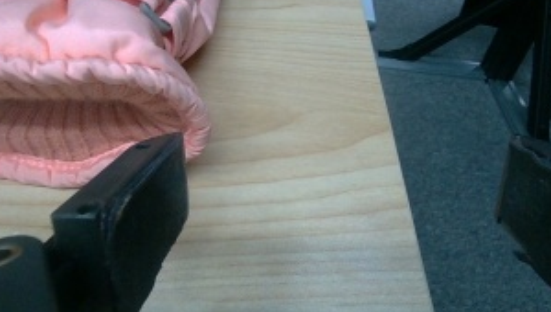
In this picture, how far from the camera is the point at x=517, y=292? Use a full sentence.
=> From where the picture was taken, the point at x=517, y=292 is about 77.0 cm away.
Of the point at x=228, y=156 and the point at x=283, y=43, which lies nearer to the camera? Use a full sentence.
=> In the depth comparison of the point at x=228, y=156 and the point at x=283, y=43, the closer one is the point at x=228, y=156.
What's the 3D distance the point at x=283, y=43 to the point at x=318, y=309? Use a full sentence.
=> The vector from the point at x=283, y=43 to the point at x=318, y=309 has a length of 14.2 cm.
How far is the point at x=81, y=33 from where the picture was taken? Use a full sentence.
=> The point at x=81, y=33 lies at roughly 11.4 cm from the camera.
Estimate the distance from the camera to the point at x=285, y=235. Use a full sentence.
=> The camera depth at the point at x=285, y=235 is 13.6 cm.
